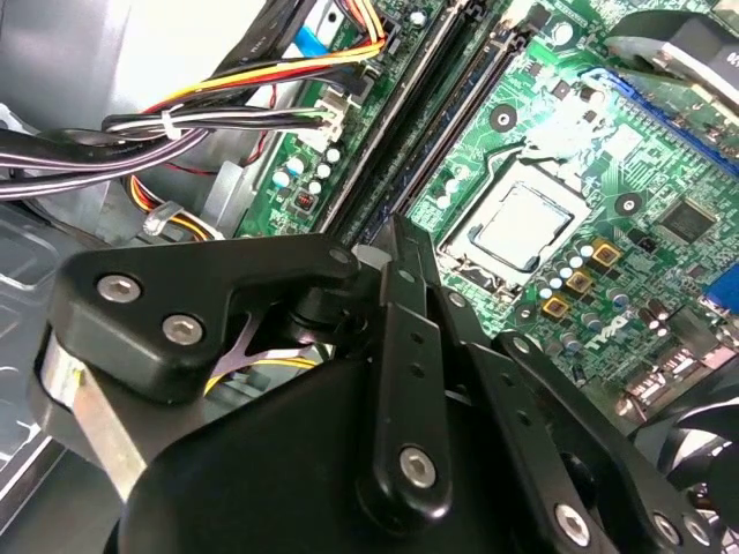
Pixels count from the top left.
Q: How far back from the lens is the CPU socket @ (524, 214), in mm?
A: approximately 218 mm
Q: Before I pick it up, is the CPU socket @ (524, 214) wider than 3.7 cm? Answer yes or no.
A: yes
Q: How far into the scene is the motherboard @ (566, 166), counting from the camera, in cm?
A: approximately 21 cm
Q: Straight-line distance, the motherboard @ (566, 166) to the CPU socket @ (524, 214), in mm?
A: approximately 28 mm
